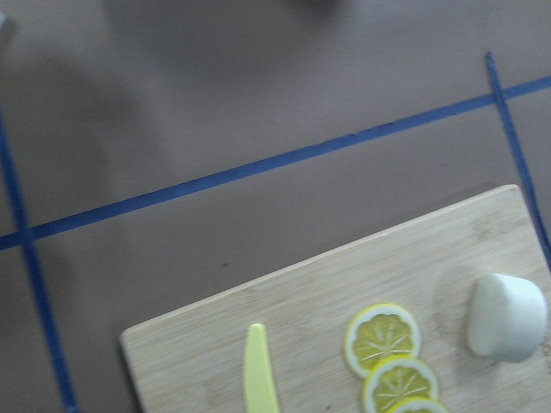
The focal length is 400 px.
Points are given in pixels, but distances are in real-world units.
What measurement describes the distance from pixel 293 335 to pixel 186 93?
0.687ft

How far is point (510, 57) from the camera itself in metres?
0.355

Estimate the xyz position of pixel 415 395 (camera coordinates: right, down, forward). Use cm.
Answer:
(10.7, 14.3, 30.6)

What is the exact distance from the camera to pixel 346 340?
1.002 ft

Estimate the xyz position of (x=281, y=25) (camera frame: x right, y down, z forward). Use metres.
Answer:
(0.004, -0.155, 0.337)

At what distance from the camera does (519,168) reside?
34.6 cm

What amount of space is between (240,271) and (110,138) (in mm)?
146

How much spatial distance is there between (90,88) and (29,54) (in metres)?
0.055

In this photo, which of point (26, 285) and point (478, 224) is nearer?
point (26, 285)

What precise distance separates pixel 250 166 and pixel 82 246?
144mm

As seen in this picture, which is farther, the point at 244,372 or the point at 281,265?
the point at 281,265

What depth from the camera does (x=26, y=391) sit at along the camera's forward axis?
0.960 ft

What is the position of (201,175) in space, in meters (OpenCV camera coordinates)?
(-0.060, -0.026, 0.320)

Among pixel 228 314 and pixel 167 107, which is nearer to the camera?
pixel 228 314

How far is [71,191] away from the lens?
1.013ft

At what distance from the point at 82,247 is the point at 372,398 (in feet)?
0.816

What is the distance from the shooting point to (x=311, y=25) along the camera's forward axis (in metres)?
0.340

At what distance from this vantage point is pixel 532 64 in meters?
0.356

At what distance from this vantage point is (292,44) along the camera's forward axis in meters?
0.337

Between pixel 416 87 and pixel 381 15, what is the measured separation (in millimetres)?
70

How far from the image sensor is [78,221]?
0.308 m
